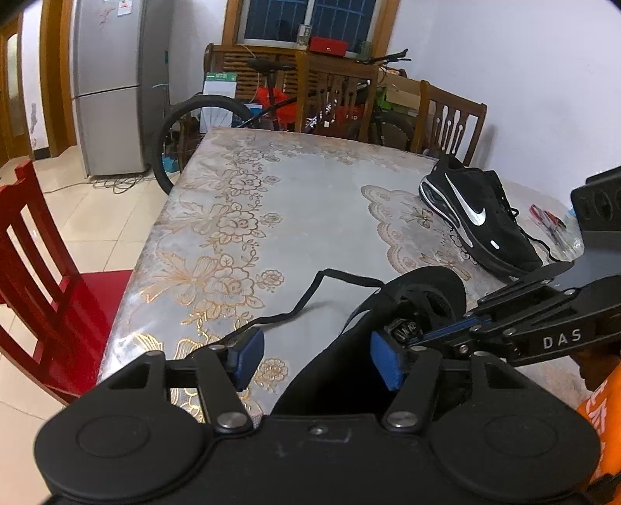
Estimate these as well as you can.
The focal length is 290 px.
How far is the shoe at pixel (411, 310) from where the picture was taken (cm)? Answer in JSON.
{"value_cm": 23.2}
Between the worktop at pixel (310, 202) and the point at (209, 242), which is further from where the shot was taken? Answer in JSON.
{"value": "worktop at pixel (310, 202)"}
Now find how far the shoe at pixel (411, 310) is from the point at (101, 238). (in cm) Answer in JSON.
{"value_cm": 165.9}
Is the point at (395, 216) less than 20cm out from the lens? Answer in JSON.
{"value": false}
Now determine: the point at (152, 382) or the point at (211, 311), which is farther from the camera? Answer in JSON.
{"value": "point at (211, 311)"}
